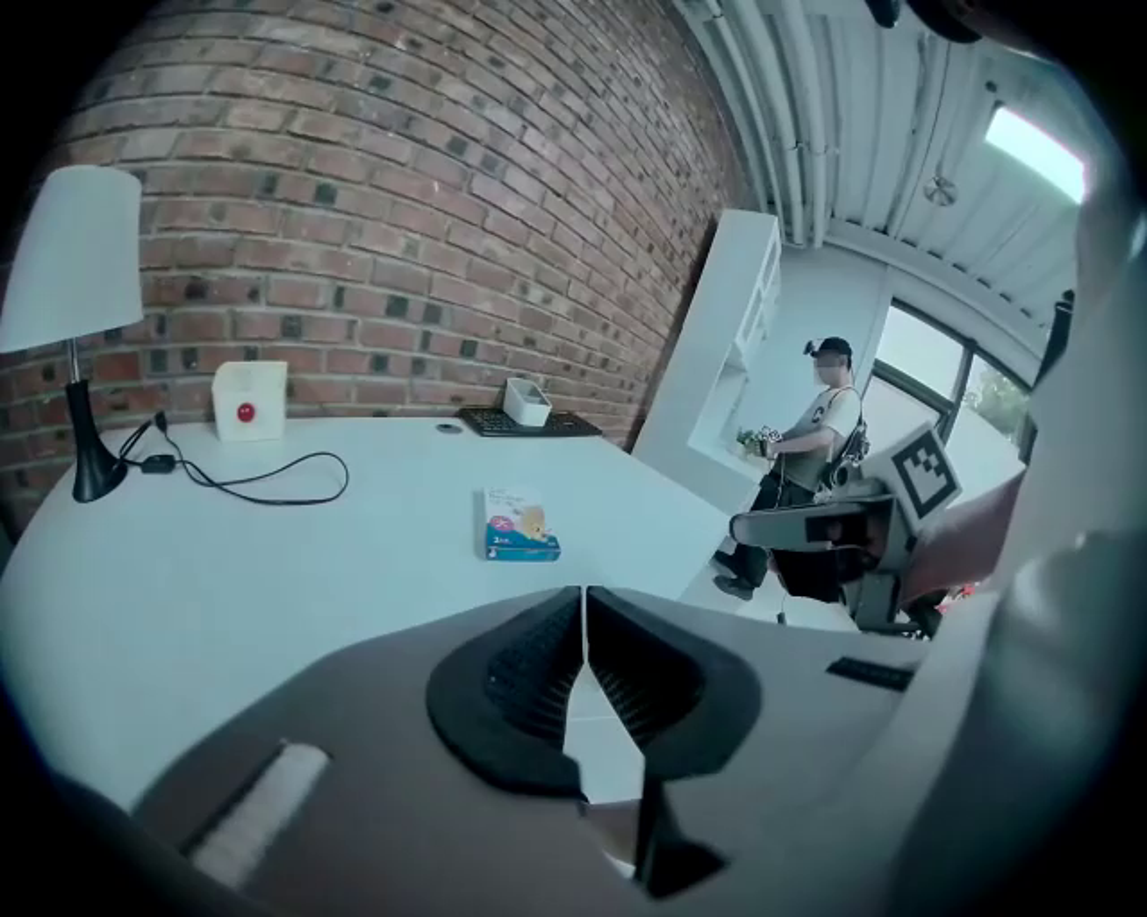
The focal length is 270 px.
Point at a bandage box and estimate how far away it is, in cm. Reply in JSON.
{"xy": [515, 531], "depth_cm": 31.5}
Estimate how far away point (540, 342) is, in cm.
73.5
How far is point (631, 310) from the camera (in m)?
0.95
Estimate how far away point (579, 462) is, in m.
0.63
